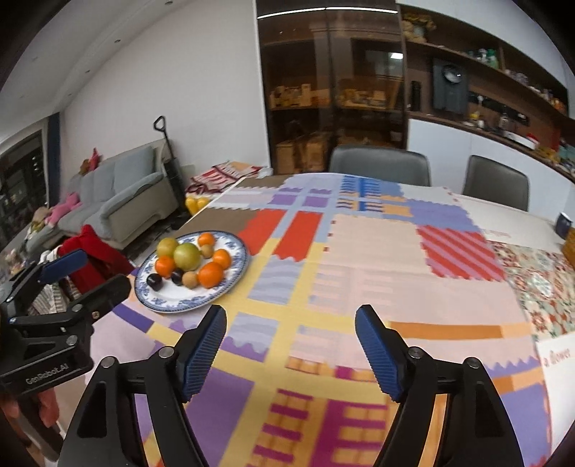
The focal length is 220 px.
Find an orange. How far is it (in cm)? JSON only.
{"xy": [210, 274], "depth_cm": 30.8}
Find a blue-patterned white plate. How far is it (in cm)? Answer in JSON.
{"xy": [172, 299], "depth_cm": 30.2}
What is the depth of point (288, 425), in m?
0.17
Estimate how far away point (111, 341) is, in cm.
23.5
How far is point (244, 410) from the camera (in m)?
0.18
